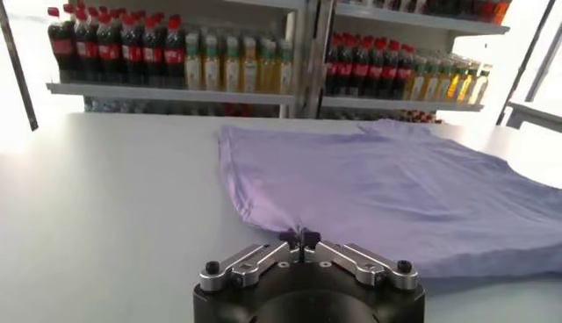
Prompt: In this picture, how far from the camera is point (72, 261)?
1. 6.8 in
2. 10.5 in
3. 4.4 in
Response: 2. 10.5 in

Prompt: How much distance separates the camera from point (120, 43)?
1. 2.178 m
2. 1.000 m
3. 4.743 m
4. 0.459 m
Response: 2. 1.000 m

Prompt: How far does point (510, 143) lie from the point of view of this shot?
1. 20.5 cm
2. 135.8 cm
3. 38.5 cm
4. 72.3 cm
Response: 4. 72.3 cm

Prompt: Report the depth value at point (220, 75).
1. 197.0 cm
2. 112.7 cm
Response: 2. 112.7 cm

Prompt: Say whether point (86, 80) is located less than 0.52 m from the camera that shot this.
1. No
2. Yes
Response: 1. No

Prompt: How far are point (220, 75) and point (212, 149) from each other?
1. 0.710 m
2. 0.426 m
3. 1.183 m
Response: 1. 0.710 m

